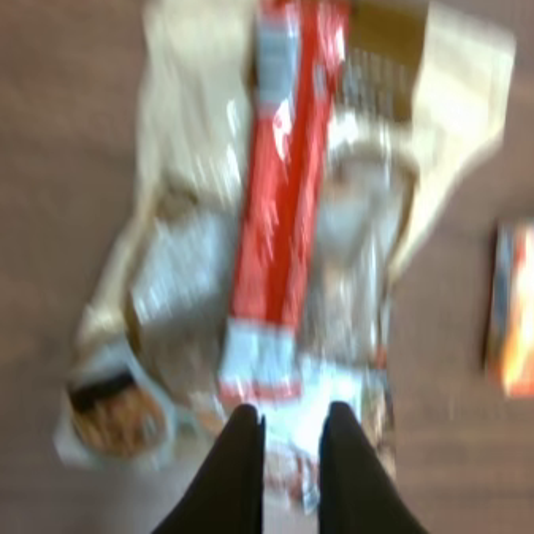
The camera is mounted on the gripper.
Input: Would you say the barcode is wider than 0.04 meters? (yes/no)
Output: No
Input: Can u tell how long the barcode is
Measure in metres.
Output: Looks like 0.032 meters.
